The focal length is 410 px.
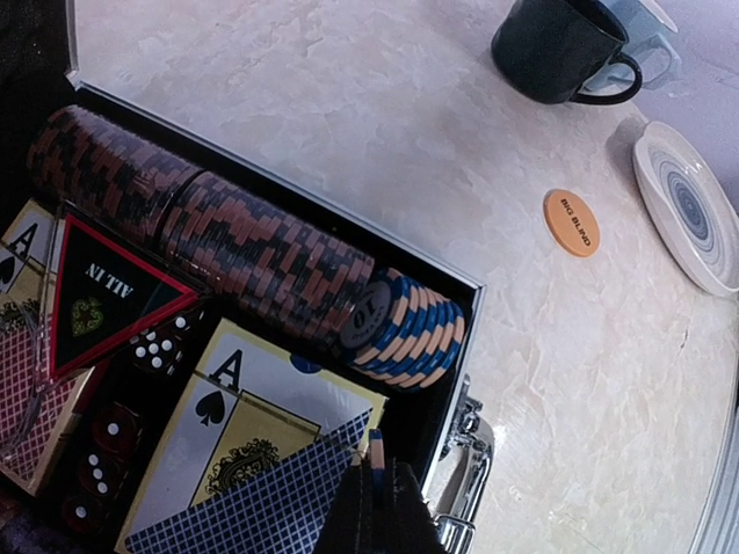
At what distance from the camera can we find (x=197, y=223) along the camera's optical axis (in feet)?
0.41

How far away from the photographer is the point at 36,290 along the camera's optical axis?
0.11 m

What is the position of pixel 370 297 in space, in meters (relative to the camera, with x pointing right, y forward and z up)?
(0.000, 0.145, -0.007)

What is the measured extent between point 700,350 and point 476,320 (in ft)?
0.84

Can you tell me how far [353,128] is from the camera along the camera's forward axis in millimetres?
216

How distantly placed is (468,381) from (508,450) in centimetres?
5.9

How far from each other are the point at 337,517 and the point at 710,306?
38.5 cm

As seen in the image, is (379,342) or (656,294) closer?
(379,342)

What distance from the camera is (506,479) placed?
16.9 cm

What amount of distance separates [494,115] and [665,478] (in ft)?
0.91

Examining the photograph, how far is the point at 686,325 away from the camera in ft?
0.85

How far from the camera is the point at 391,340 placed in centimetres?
13.4

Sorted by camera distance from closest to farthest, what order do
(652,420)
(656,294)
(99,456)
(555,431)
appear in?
(99,456)
(555,431)
(652,420)
(656,294)

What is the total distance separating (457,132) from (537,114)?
0.09 m

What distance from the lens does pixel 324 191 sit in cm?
19.4

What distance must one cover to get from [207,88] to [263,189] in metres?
0.10

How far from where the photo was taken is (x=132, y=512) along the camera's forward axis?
0.326 ft

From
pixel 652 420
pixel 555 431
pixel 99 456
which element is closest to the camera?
pixel 99 456

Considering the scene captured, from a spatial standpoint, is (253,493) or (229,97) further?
(229,97)

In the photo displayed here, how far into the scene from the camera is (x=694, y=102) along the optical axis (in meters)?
0.37

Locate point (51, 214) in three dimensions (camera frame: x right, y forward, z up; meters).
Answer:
(-0.120, 0.121, 0.023)

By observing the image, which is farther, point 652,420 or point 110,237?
point 652,420

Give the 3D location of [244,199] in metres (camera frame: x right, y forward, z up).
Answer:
(-0.042, 0.132, 0.026)
